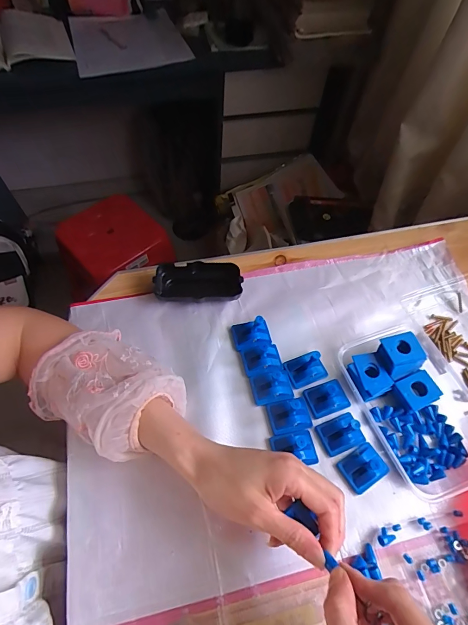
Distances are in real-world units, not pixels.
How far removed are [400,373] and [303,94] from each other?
0.946 metres

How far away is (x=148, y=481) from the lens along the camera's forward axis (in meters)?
0.346

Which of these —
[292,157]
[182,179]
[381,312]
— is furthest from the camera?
[182,179]

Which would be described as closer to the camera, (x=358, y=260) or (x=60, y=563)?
(x=60, y=563)

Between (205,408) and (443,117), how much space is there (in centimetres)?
78.3

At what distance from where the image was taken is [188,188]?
1467mm

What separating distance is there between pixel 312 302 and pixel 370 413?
0.152 m

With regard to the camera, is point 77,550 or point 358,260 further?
point 358,260

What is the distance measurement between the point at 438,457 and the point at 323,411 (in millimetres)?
123

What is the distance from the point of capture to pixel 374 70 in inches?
39.48

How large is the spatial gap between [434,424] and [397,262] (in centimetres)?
23.0

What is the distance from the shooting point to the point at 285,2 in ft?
3.106

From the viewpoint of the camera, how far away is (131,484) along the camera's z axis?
1.132 feet

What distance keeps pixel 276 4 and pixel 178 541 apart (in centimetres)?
121.5

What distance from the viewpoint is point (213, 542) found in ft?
1.073

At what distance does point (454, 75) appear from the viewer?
706 millimetres

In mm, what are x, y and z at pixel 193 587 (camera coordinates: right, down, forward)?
(-36, 241, 312)

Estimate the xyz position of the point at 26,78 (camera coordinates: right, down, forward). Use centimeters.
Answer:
(-52.4, -58.9, 86.8)

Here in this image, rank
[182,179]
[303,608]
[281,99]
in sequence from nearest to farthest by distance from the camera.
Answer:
[303,608]
[281,99]
[182,179]

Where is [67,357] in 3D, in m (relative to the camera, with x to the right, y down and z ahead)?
(-0.165, 0.045, 0.346)

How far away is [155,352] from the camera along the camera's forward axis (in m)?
0.427

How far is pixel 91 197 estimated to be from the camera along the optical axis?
64.68 inches

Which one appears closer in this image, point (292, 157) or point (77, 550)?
point (77, 550)
